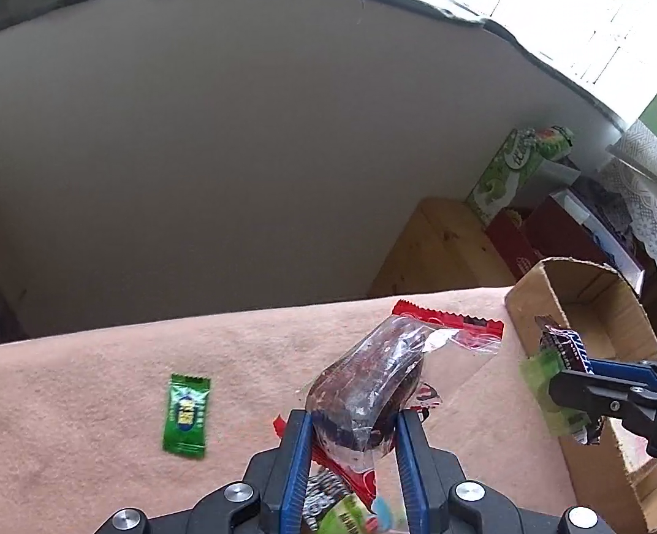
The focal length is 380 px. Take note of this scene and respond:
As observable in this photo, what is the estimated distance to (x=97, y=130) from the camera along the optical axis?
477 millimetres

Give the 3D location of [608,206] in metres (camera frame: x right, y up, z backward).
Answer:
(0.811, 0.212, -0.881)

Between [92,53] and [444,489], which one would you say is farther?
[92,53]

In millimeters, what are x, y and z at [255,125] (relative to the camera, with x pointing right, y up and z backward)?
(-122, 237, -594)

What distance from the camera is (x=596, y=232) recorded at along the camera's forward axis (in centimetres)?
77.5

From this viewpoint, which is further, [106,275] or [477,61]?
[106,275]

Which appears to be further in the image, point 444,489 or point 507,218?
point 507,218

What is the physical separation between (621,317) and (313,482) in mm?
387

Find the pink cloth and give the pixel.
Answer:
(24,407)

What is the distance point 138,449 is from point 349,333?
0.162 meters

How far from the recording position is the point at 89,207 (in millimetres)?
572

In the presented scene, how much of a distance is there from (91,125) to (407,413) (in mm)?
593

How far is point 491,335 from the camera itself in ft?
0.407

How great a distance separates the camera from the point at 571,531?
51 mm

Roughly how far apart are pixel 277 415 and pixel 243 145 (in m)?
0.514

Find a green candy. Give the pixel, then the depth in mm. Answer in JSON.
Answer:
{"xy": [187, 416], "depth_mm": 190}

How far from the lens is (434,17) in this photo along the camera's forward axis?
509mm

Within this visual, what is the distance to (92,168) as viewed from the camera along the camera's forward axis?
52.0cm

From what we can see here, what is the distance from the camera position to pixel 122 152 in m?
0.527
